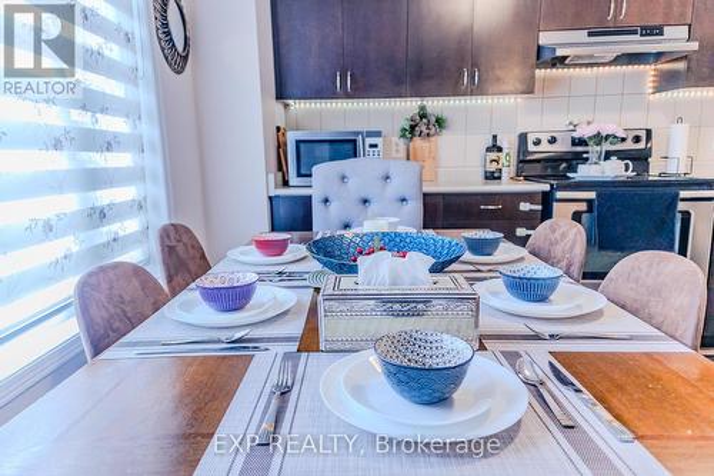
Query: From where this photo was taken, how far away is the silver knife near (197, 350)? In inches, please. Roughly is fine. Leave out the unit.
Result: 35
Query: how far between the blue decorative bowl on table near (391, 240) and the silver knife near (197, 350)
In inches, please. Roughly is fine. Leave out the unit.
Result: 23
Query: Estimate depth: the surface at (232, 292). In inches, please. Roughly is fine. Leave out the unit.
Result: 40
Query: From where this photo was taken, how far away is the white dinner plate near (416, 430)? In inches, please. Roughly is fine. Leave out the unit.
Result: 26
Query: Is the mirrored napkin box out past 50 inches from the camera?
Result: no
